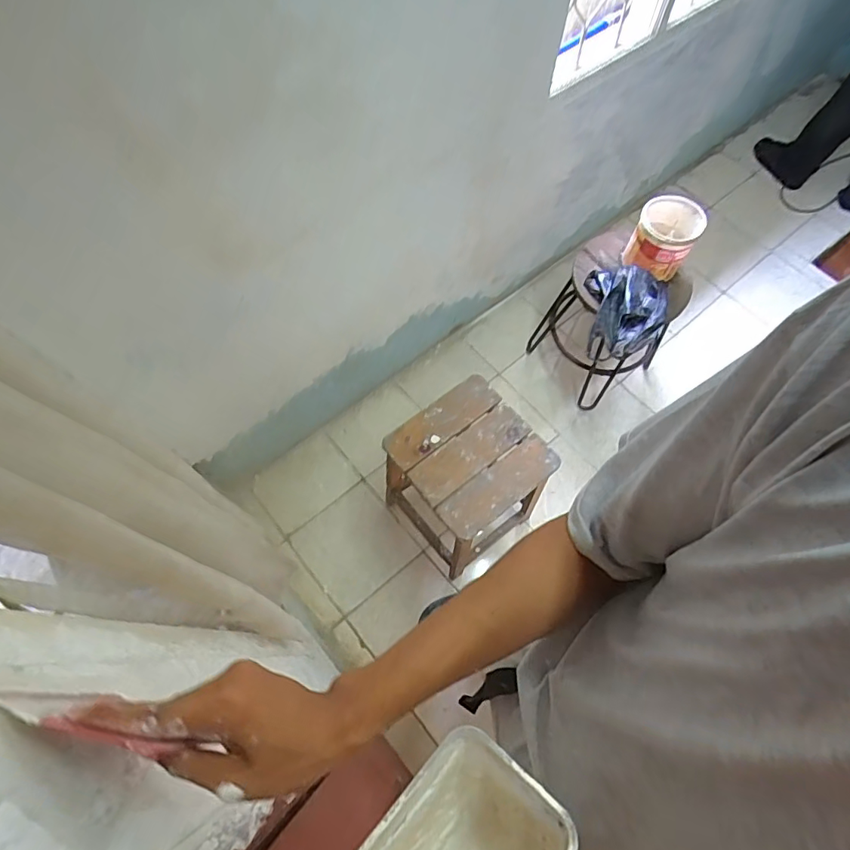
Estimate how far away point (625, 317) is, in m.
1.301
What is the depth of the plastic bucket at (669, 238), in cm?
138.4
